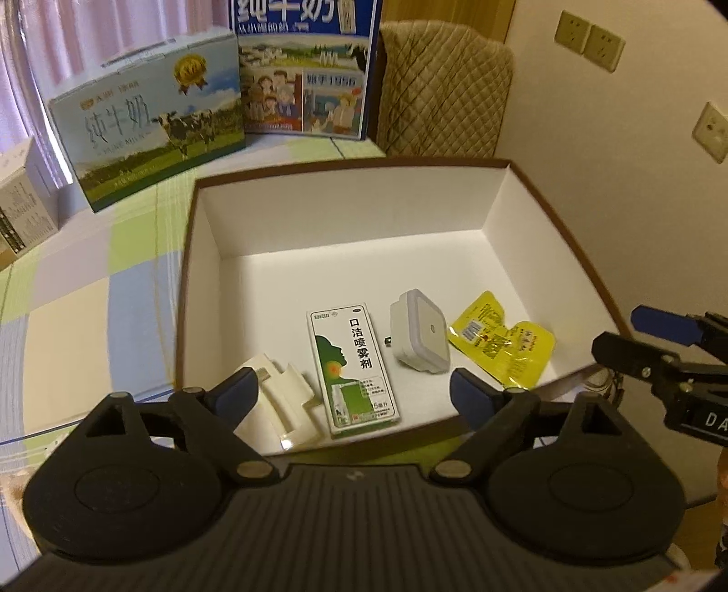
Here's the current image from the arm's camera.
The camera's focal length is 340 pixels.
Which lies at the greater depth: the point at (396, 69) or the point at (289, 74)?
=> I'd go with the point at (396, 69).
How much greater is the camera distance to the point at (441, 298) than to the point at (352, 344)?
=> 7.5 cm.
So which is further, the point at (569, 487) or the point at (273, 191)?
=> The farther one is the point at (273, 191).
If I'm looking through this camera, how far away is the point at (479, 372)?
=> Somewhere near 31.4 cm.
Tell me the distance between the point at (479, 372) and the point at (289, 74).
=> Roughly 48.5 cm.
